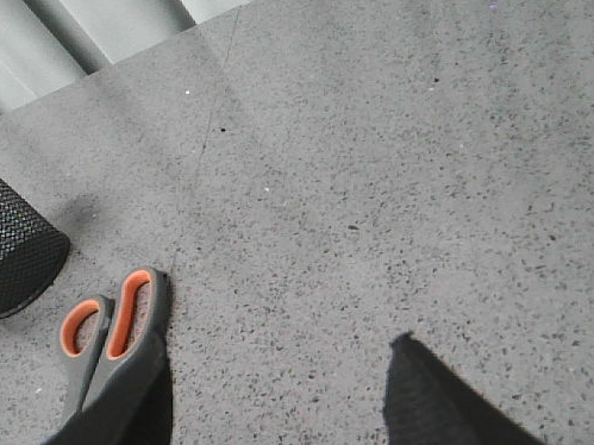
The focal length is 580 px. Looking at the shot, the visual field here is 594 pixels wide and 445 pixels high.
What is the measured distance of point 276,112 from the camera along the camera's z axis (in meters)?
0.433

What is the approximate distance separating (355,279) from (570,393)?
110 millimetres

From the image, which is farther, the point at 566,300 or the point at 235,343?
the point at 235,343

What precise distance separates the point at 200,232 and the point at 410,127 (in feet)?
0.482

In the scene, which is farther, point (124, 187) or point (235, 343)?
point (124, 187)

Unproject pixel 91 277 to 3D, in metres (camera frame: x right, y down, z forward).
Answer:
(-0.141, 0.038, 0.398)

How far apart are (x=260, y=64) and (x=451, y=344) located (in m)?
0.330

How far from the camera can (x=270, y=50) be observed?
0.509 meters

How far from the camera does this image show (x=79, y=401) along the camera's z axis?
30.8 centimetres

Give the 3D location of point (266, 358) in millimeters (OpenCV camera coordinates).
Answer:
(-15, 66, 283)

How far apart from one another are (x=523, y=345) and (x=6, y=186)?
35.0 centimetres

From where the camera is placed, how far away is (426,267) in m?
0.276

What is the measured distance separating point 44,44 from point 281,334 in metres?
0.535

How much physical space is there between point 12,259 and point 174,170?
130 mm

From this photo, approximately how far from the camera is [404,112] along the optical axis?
0.363 m

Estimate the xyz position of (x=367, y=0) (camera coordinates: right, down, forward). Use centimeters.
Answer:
(5.8, -18.4, 48.8)

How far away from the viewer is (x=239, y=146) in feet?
1.394

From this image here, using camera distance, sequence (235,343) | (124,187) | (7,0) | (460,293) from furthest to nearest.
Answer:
1. (7,0)
2. (124,187)
3. (235,343)
4. (460,293)

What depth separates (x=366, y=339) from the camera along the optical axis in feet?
0.867

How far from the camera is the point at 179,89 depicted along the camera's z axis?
1.775ft

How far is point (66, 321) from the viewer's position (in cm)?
36.0

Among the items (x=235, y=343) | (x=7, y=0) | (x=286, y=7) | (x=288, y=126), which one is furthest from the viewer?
(x=7, y=0)

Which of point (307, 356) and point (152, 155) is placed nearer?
point (307, 356)
